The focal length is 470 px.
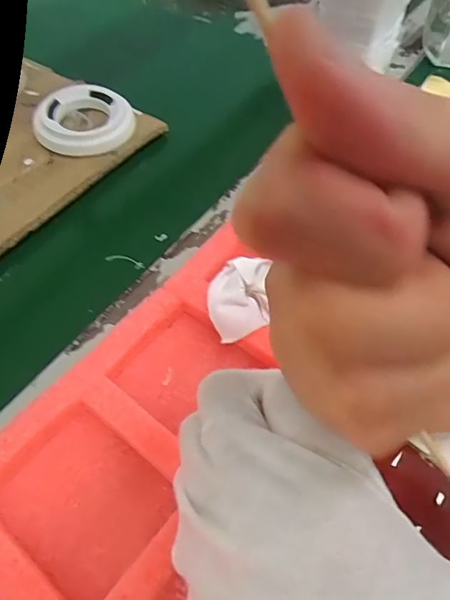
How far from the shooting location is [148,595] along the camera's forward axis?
16.5cm

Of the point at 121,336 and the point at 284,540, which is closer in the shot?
the point at 284,540

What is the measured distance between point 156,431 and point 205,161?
780mm

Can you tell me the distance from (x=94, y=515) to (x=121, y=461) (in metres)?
0.023

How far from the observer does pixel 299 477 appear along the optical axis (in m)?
0.122

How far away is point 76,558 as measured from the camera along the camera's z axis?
183 mm

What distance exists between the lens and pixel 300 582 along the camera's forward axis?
110 mm

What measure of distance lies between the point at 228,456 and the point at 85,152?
26.9 centimetres

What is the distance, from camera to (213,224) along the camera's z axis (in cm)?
30.4

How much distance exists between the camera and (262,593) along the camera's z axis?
0.115 m

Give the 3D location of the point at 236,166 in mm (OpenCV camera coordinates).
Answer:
(23, -262, 913)

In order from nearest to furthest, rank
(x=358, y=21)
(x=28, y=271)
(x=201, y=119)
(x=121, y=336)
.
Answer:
(x=121, y=336), (x=358, y=21), (x=28, y=271), (x=201, y=119)

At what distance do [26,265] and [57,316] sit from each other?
0.181 feet

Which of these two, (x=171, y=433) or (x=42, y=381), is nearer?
(x=171, y=433)

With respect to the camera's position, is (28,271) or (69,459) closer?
(69,459)

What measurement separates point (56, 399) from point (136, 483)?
51 millimetres

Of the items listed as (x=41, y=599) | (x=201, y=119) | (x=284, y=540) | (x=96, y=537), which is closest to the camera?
(x=284, y=540)

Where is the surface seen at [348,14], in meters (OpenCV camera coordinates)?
(0.077, -0.177, 0.290)

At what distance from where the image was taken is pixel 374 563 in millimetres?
111

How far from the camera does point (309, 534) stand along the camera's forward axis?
113 mm

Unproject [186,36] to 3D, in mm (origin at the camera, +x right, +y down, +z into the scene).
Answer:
(-59, -399, 706)

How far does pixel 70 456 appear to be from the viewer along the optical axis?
0.676 feet

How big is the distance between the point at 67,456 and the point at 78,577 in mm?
48
